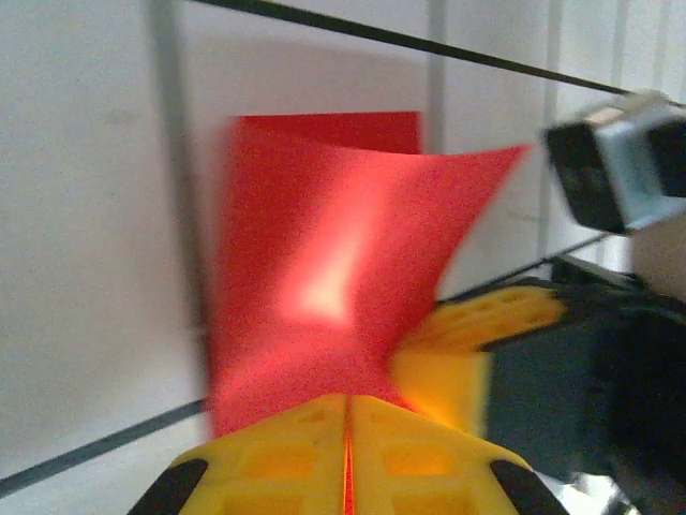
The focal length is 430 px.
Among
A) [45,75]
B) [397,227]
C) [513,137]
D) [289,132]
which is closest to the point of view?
[45,75]

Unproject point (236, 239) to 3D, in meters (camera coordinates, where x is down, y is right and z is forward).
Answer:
(-0.005, -0.027, 0.111)

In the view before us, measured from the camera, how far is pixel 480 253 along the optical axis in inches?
7.69

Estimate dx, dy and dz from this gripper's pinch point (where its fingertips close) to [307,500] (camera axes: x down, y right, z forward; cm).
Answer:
(-0.2, -0.6, -3.8)

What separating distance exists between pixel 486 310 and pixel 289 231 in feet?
0.289

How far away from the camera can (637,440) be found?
13.5cm

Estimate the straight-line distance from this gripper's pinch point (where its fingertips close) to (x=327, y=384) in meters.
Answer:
0.049

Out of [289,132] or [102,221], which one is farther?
[289,132]

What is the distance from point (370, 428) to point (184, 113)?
80mm

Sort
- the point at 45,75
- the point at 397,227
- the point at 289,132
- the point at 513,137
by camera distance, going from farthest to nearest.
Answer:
the point at 513,137, the point at 397,227, the point at 289,132, the point at 45,75

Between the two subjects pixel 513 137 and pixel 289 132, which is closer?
pixel 289 132

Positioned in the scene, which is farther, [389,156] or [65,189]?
[389,156]

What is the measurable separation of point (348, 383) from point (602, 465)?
0.095 m

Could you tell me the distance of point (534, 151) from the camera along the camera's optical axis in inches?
8.55

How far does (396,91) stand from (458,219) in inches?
2.24

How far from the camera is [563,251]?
0.854 feet

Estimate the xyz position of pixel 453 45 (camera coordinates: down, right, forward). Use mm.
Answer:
(-82, 43, 161)

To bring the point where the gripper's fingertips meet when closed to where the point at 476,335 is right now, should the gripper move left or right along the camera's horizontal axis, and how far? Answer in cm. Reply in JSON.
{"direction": "right", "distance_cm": 4.6}

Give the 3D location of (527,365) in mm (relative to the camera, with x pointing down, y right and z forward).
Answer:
(34, 60, 135)

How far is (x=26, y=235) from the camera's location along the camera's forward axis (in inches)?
3.21

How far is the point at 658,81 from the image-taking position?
346mm

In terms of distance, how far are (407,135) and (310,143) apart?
0.045 meters

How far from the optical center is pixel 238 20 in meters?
0.104

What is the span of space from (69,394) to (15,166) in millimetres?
48

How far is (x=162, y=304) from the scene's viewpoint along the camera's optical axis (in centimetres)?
10.1

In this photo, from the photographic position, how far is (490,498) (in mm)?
55

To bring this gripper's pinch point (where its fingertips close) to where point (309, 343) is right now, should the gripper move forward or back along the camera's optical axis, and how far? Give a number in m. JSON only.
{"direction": "forward", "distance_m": 0.040}
